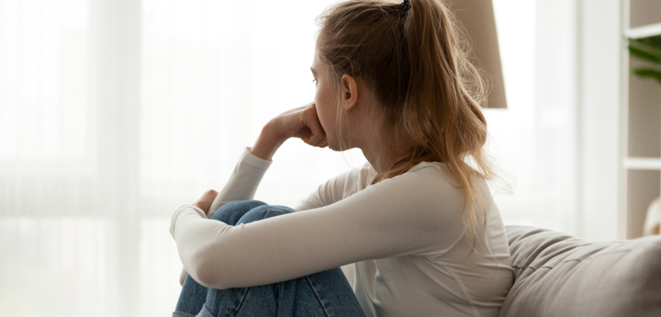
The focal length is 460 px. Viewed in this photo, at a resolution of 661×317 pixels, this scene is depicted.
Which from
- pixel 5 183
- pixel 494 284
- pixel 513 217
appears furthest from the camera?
pixel 513 217

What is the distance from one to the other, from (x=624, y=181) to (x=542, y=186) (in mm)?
389

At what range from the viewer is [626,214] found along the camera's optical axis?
2.35 metres

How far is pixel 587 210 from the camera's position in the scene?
103 inches

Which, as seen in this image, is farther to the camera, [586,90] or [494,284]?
[586,90]

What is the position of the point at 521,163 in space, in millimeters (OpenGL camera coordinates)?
(1053, -25, -2541)

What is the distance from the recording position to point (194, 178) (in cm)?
213

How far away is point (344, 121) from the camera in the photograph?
960 millimetres

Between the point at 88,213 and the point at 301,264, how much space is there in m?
1.67

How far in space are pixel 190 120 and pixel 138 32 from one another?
45cm

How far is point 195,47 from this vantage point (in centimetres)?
214

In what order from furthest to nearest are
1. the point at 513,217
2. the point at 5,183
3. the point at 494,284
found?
the point at 513,217, the point at 5,183, the point at 494,284

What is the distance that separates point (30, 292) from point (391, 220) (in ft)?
6.50

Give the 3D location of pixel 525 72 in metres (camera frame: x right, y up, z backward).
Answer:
(1.07, 0.47, -2.54)

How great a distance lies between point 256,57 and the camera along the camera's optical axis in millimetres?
2195

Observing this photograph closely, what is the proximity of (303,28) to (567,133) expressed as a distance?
1.58m

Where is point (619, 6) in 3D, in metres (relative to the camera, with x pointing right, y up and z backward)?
(1.48, 0.78, -2.37)

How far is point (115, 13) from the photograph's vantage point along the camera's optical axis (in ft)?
6.75

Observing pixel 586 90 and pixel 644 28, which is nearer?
pixel 644 28

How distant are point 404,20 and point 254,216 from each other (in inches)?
18.2

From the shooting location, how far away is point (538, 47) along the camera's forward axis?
8.34ft

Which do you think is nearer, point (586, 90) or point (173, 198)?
point (173, 198)

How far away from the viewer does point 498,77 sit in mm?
1207
